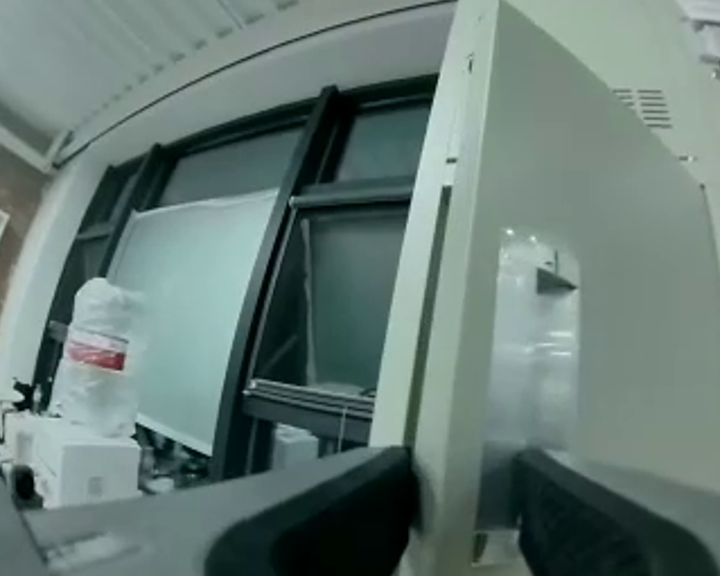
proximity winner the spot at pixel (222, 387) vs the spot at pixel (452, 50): spot at pixel (452, 50)
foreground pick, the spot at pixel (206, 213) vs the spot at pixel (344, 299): spot at pixel (344, 299)
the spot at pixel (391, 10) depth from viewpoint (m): 1.31
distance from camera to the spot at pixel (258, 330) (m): 1.39
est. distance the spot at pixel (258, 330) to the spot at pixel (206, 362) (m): 0.39
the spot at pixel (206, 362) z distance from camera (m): 1.57
